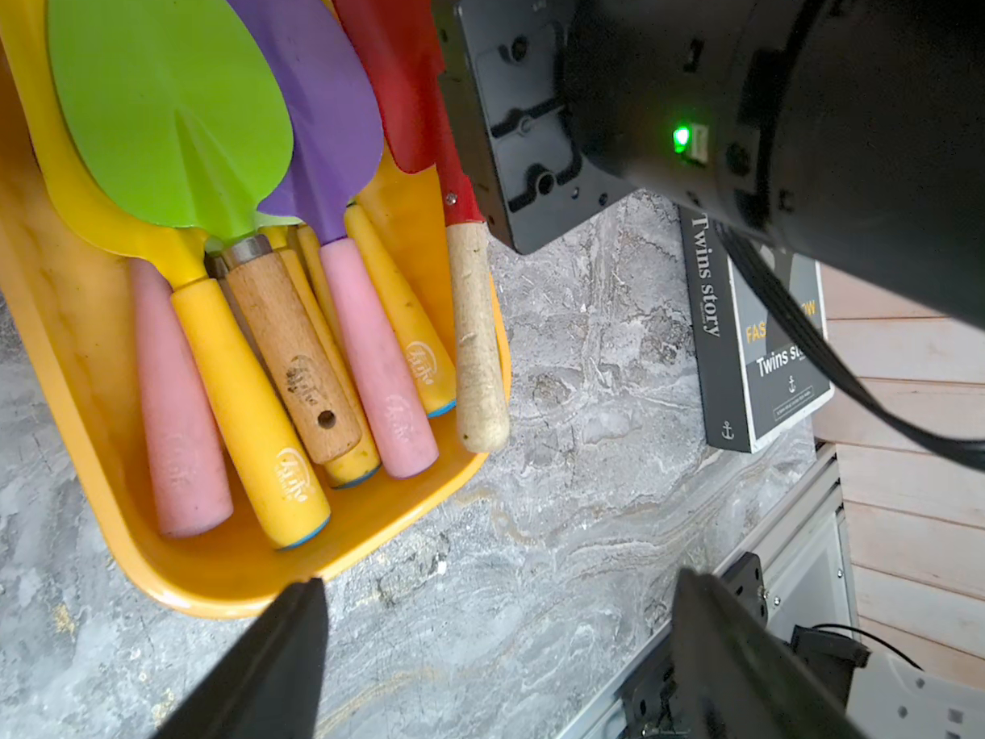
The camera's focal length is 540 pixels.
Question: Which of the green blade seen at (160, 71) or the wooden handle seen at (477, 331) would a right-to-left scan of the image pass over second?
Answer: The green blade.

Question: If the green blade seen at (160, 71) were pushed directly away from the red shovel seen at (390, 5), would it move to the right or left in the image?
Answer: Left.

Question: If the purple blade seen at (302, 71) were pushed a little toward the left edge of the frame, would it get farther from the centre?
Answer: Yes.

